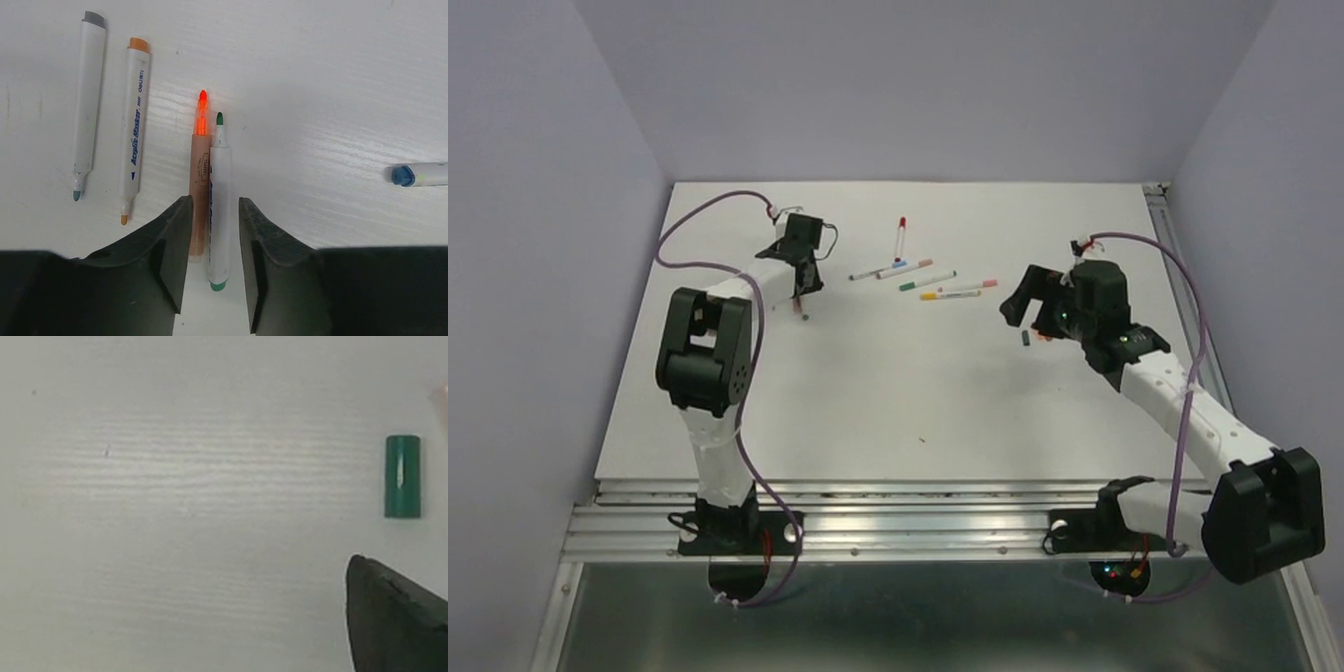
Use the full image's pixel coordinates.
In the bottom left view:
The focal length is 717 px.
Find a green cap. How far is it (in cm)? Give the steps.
Location: (403, 477)
Opposite edges: (403, 434), (403, 519)
Apparent size = 519 - 434 = 85 px
Physical size ~ 3.0 cm
Depth = focal length * physical size / apparent size = 717 * 3.0 / 85 = 25.3 cm
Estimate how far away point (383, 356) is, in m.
0.27
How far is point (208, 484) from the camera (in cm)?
29.4
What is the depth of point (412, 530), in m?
0.26
